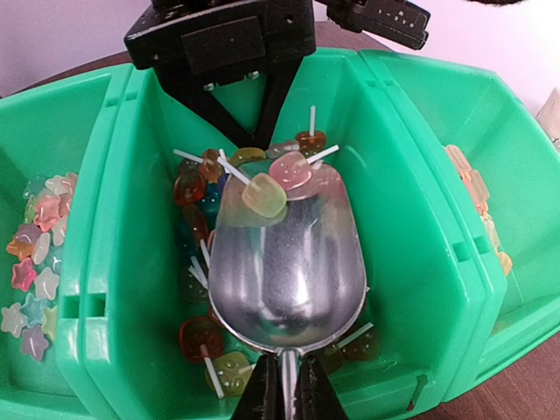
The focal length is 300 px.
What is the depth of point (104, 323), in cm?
6.4
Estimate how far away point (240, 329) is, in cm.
8.9
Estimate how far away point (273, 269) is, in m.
0.10
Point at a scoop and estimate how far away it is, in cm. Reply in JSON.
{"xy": [286, 279], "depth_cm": 9.8}
